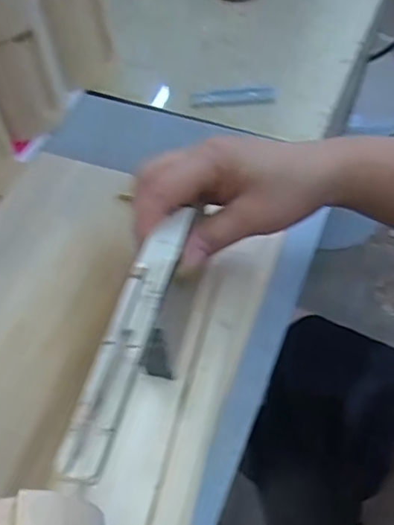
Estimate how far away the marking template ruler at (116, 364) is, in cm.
27.2
